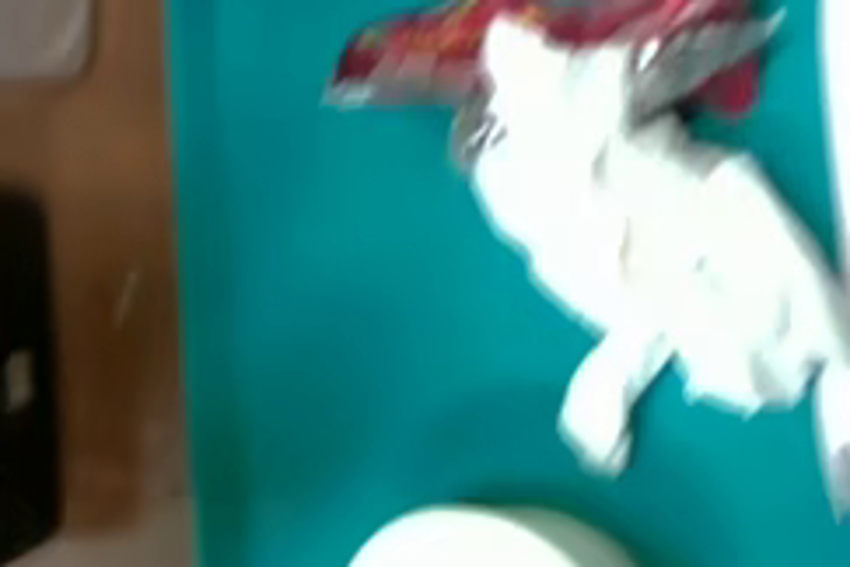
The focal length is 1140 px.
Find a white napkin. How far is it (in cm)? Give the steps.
Location: (666, 246)
Opposite edges: (529, 258), (758, 169)
Size in pixels = sqrt((758 - 529)^2 + (258 - 169)^2) = 246 px
Real size: about 7.5 cm
Depth = focal length * real size / size in pixels = 1140 * 7.5 / 246 = 34.8 cm
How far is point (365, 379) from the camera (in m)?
0.426
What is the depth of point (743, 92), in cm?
33.4
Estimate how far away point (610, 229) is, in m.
0.327
